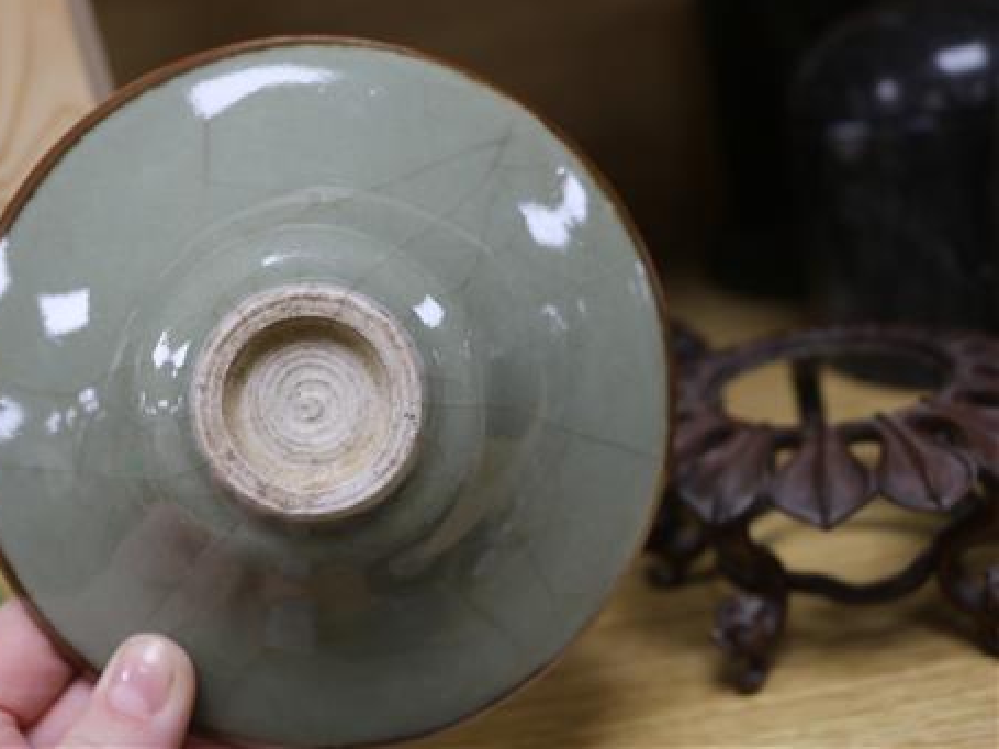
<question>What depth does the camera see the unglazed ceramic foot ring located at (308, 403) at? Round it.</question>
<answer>Looks like 15 inches.</answer>
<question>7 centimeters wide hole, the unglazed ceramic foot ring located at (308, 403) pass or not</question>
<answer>Yes</answer>
